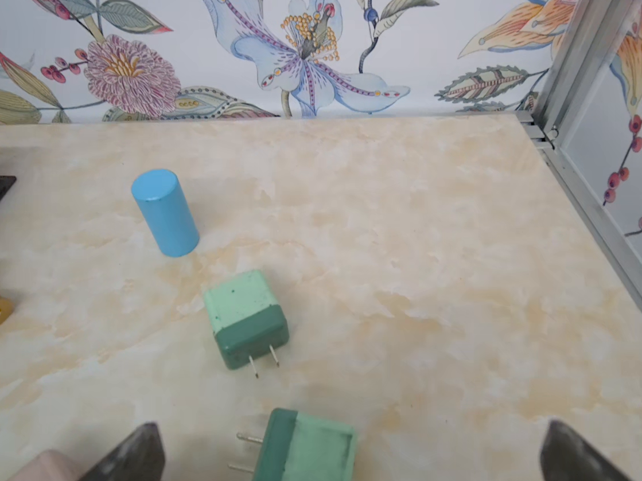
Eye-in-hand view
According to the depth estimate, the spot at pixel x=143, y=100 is 43.1cm from the camera.
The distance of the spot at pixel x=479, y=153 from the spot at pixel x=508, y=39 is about 11.4cm.
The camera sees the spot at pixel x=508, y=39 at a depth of 37.8cm.
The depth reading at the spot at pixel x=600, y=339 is 24.6cm.
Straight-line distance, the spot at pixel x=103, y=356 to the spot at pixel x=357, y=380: 15.7cm.
